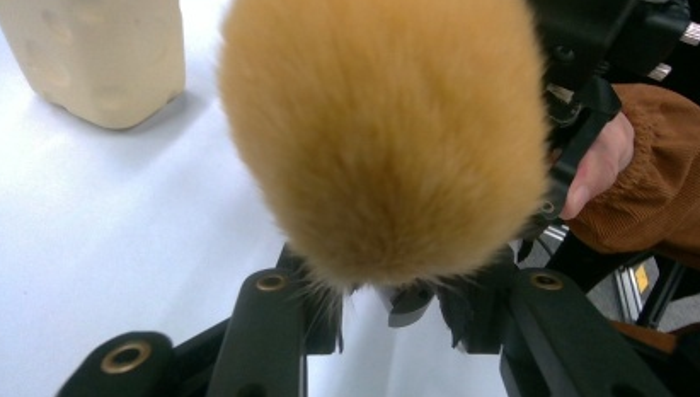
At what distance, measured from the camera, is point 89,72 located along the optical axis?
0.224 metres

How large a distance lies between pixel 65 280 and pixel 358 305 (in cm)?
16.4

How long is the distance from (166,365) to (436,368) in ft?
0.654

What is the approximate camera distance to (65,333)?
182mm

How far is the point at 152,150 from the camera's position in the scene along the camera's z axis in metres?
0.266

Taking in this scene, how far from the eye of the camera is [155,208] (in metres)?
0.238

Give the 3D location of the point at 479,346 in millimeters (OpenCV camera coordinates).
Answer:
(29, 33, 81)

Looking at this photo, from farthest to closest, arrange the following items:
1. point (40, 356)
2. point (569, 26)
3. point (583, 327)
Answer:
point (40, 356), point (569, 26), point (583, 327)

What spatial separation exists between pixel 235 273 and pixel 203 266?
0.064 ft

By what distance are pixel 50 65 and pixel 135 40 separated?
0.180 feet

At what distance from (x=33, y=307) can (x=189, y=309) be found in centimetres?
7.3

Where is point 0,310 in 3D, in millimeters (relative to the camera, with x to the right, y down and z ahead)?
(-170, 55, 181)

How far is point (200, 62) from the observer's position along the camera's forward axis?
1.123 ft

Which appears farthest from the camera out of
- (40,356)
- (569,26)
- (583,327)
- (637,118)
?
(637,118)

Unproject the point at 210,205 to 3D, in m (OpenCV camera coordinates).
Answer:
(-0.094, 0.005, 0.250)

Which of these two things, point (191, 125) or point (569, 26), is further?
point (191, 125)

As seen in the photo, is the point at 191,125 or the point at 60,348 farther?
the point at 191,125

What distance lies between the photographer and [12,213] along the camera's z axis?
211 mm

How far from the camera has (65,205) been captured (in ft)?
0.730

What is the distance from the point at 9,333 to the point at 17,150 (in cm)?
12.3

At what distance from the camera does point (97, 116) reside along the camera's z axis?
9.91 inches

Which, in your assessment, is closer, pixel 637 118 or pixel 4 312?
pixel 4 312

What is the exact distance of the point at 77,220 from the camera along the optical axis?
219mm
